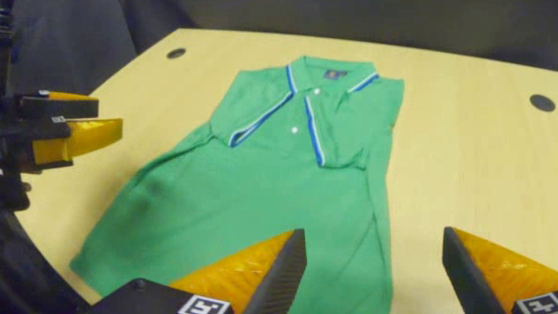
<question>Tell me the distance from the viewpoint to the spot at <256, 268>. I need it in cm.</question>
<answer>11.9 cm</answer>
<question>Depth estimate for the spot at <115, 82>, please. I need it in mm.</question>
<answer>703 mm</answer>
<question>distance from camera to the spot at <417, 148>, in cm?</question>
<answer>37.9 cm</answer>
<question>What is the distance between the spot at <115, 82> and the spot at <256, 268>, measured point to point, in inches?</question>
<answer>30.4 in</answer>
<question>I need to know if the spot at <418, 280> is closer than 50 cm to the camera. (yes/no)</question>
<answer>Yes</answer>
